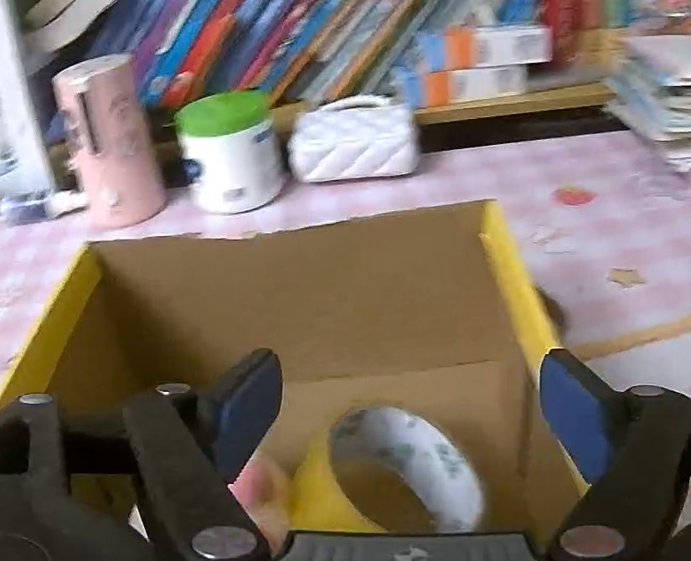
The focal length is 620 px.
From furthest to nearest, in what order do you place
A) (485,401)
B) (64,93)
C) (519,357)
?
(64,93) → (485,401) → (519,357)

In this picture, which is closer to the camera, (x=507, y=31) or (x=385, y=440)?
(x=385, y=440)

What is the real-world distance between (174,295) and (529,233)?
12.18 inches

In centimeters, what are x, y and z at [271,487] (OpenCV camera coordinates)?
(-3.3, 8.9, 25.8)

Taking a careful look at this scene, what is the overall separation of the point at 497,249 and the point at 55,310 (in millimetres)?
234

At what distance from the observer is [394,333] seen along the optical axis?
1.258ft

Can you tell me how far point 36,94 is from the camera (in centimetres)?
64.6

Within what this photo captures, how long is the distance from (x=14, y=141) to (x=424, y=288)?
0.544m

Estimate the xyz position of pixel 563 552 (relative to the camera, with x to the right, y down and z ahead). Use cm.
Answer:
(2.1, 2.8, 5.6)

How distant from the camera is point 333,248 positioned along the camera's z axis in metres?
0.350

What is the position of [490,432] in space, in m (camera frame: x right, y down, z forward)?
(0.083, 0.090, 0.353)

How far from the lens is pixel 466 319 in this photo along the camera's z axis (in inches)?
14.82

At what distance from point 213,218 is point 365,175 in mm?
161

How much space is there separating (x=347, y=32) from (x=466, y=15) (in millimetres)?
145

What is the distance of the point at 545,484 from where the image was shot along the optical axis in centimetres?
25.6

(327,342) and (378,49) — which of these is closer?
(327,342)

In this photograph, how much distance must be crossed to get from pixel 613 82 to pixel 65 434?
2.273 ft

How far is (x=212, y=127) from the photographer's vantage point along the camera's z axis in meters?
0.572

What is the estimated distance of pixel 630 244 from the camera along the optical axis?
0.487 m

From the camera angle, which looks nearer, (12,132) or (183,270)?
(183,270)

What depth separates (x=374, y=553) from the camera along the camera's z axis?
0.058 meters

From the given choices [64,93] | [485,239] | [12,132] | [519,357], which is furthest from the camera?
[12,132]

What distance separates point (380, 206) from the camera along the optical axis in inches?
23.50
